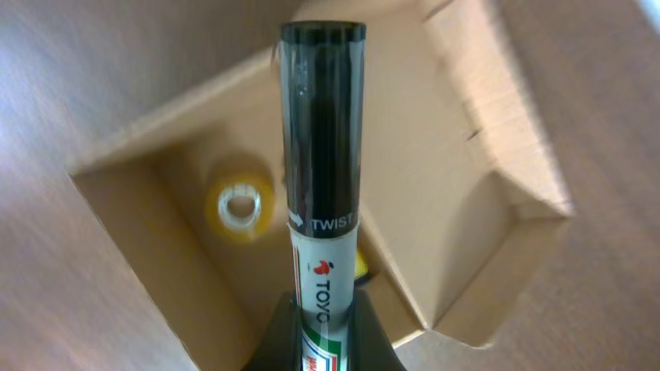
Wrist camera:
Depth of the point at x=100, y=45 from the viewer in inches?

10.5 inches

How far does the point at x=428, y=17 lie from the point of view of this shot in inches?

9.6 inches

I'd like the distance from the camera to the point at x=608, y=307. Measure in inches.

12.9 inches

